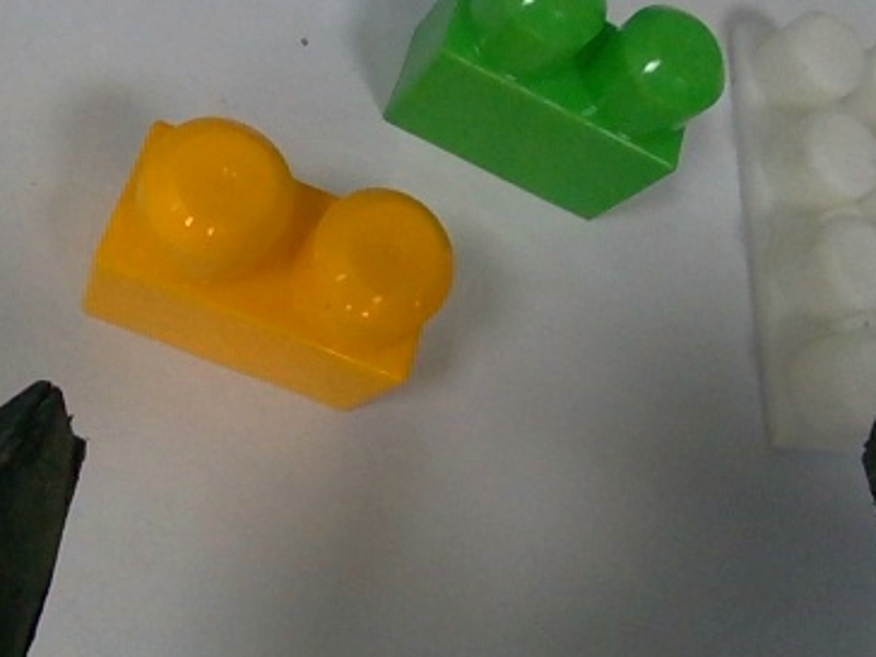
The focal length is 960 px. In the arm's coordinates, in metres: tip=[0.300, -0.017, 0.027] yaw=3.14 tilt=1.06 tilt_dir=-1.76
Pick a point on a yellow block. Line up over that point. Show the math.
Yellow block: pixel (270, 263)
Spot straight below the gripper: (231, 587)
Gap right in the image ≈ -0.008 m, after correcting for the viewing angle (in raw pixels, the point is right of the landing spot)
Gap up in the image ≈ 0.048 m
Image right, in the arm's axes = (cos(yaw), sin(yaw)) = (cos(3.14), sin(3.14)) = (-1.000, 0.002)
Image up, in the arm's axes = (-sin(yaw), cos(yaw)) = (-0.002, -1.000)
Move = gap right × image right + gap up × image up = -0.008 × (-1.000, 0.002) + 0.048 × (-0.002, -1.000) = (0.008, -0.048) m
New position = tip + move = (0.300, -0.017) + (0.008, -0.048) = (0.308, -0.065) m
Length of the move = √(0.008² + (-0.048)²) = 0.049 m
Lined up already (within 0.02 m)? 0.049 ≥ 0.02, so no
